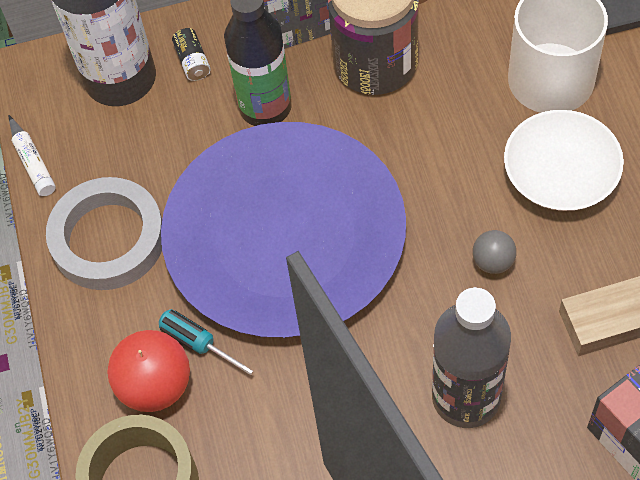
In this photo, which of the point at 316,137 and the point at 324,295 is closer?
the point at 324,295

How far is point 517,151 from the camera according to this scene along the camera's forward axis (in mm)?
1256

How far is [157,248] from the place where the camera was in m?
1.229

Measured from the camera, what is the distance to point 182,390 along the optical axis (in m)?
1.140

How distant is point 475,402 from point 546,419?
90 millimetres

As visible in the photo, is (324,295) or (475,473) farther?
(475,473)

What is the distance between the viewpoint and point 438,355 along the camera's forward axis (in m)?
1.043

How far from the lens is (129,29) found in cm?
124.2

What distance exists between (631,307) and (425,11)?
0.399 meters

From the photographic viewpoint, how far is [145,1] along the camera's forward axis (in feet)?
5.812

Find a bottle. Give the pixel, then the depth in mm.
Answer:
(470,360), 1020 mm

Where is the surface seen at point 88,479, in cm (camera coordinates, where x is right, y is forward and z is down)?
(-19.5, 108.9, 20.1)

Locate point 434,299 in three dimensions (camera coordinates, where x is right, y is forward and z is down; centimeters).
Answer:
(10.6, 120.2, 5.5)

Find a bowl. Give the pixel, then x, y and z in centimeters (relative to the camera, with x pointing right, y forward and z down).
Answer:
(563, 160), at (23.7, 126.0, -7.7)

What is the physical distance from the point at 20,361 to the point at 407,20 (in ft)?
3.295

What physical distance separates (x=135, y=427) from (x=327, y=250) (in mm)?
253

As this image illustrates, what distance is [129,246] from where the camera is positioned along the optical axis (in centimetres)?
124.8

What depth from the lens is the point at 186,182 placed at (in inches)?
49.37

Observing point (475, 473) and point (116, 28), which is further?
point (116, 28)
